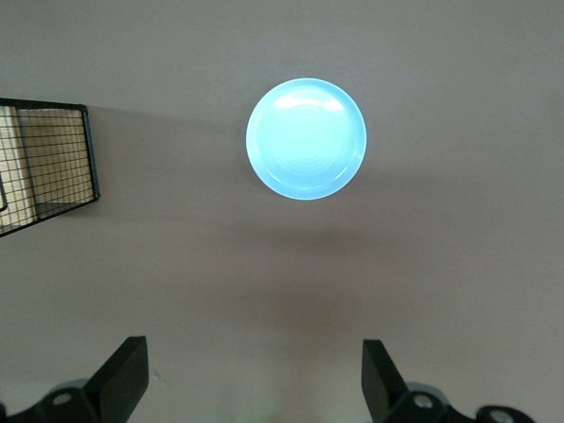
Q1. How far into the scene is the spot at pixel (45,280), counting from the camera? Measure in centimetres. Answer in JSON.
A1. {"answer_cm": 67.9}

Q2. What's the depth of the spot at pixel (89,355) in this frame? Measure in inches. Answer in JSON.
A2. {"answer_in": 28.2}

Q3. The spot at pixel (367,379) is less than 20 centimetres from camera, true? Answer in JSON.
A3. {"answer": true}

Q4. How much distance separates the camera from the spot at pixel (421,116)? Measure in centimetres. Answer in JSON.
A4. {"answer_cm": 56.2}

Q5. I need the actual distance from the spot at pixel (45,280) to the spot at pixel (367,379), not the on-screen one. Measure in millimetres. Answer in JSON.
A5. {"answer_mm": 721}

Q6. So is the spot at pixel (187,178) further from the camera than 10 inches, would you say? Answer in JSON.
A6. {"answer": true}

